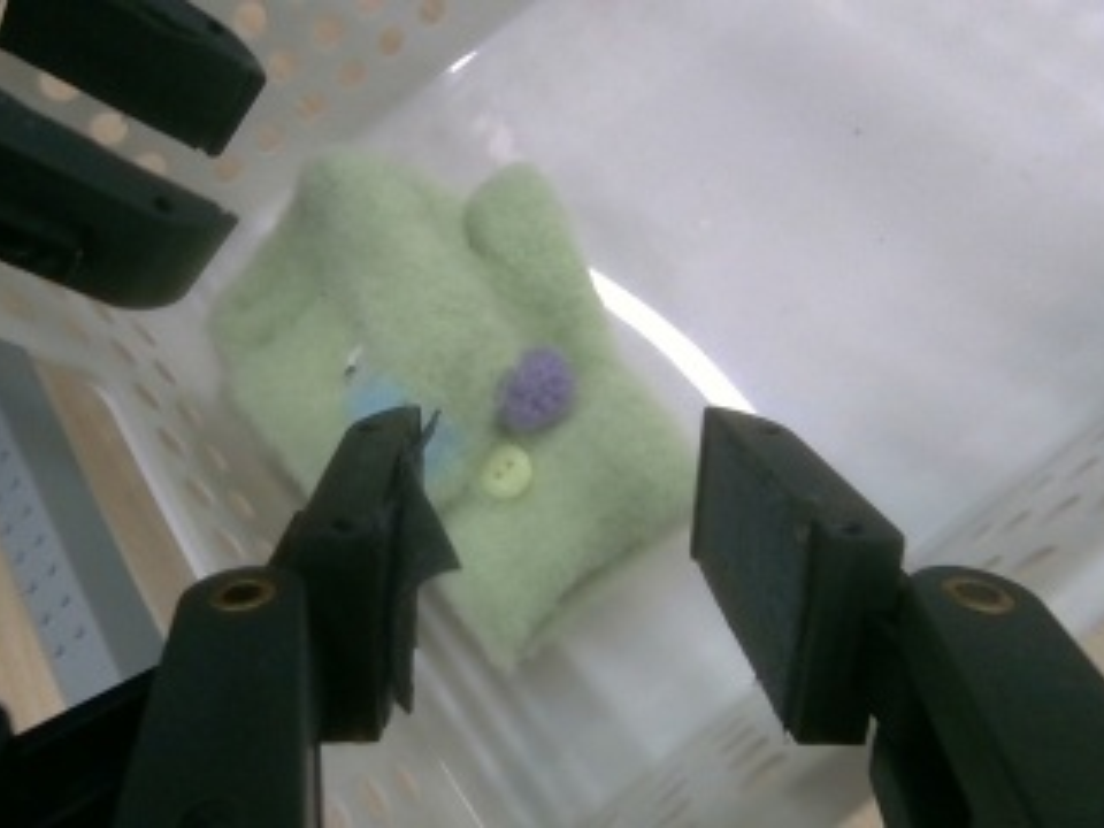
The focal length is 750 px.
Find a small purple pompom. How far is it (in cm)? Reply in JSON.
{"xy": [536, 395], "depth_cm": 14.9}
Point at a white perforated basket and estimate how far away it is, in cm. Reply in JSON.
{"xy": [891, 188], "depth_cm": 19.1}
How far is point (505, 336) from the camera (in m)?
0.147
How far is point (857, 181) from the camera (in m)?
0.194
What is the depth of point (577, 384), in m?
0.153
